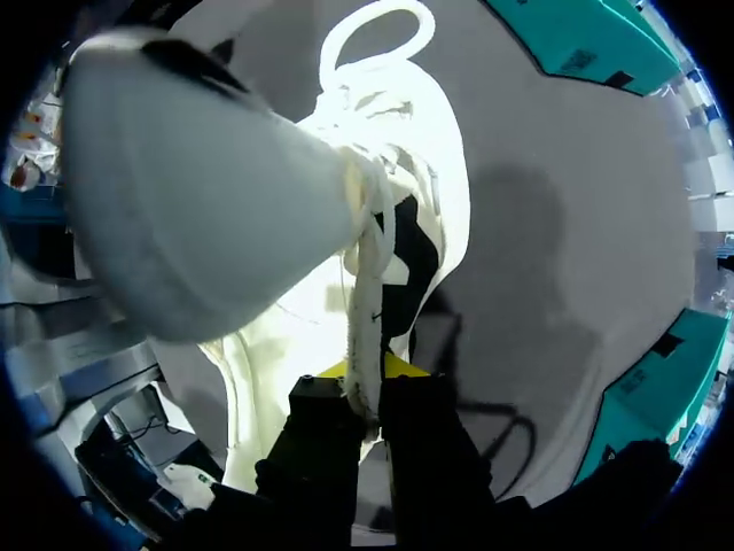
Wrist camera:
[request] Does the camera see point (200, 359) at a greater distance than point (492, 193)? Return a boolean.
[reply] true
[request] Find out if point (515, 326) is farther than 40 centimeters from the camera
Return a boolean.
[reply] false
[request] Quick one: depth of point (496, 300)? No need to be exact.
[reply] 19 centimeters
[request] Depth reading at point (453, 330)? No need to be exact.
[reply] 19 centimeters
[request] What distance separates point (565, 194) from the camera? No need to be exact.
[reply] 17 centimeters
